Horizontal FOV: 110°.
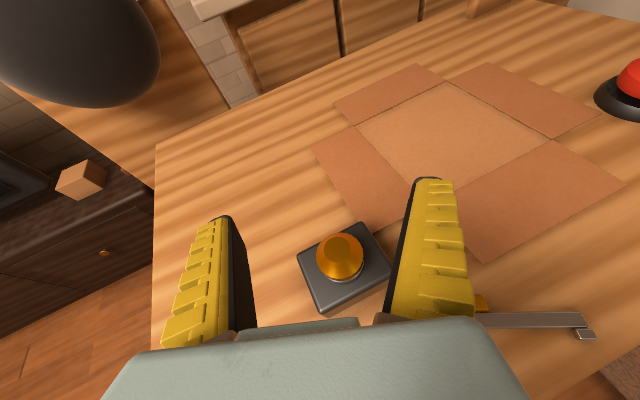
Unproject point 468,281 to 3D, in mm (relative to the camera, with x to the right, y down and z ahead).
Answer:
(40, 22, 62)

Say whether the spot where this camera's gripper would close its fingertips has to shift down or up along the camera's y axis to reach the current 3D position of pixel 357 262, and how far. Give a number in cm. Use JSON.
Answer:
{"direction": "down", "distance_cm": 5.4}

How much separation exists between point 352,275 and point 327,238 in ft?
0.157

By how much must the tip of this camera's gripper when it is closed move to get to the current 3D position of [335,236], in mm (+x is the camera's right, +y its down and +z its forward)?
(15, 29, 105)

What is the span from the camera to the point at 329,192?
0.386 m

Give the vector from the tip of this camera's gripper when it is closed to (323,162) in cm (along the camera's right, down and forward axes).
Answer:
(0.5, -8.0, 27.9)

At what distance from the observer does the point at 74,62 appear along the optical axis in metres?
0.400

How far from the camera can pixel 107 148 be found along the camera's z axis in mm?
639

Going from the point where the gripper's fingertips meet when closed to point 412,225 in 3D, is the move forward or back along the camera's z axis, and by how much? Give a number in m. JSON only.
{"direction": "back", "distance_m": 0.050}

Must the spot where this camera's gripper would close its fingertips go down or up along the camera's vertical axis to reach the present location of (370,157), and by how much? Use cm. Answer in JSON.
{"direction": "up", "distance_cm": 8.6}

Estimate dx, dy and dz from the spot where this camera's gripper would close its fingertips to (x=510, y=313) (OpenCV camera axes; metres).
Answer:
(0.202, 0.111, 0.102)

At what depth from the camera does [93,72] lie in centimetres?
42.2

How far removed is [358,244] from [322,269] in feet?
0.155

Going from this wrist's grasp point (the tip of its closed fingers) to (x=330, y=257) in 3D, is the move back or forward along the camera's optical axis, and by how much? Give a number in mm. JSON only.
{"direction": "forward", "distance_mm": 91}

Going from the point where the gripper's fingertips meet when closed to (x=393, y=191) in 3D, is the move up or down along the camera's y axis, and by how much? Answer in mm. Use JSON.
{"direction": "up", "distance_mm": 24}

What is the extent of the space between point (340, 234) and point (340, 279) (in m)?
0.048

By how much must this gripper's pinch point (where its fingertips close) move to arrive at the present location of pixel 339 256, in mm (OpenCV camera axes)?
(18, 47, 90)

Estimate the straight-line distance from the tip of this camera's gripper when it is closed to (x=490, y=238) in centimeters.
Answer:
26.5

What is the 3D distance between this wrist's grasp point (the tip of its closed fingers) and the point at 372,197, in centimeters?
23.1

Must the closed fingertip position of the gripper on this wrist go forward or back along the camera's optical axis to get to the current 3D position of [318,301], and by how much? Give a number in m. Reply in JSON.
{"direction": "forward", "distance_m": 0.113}
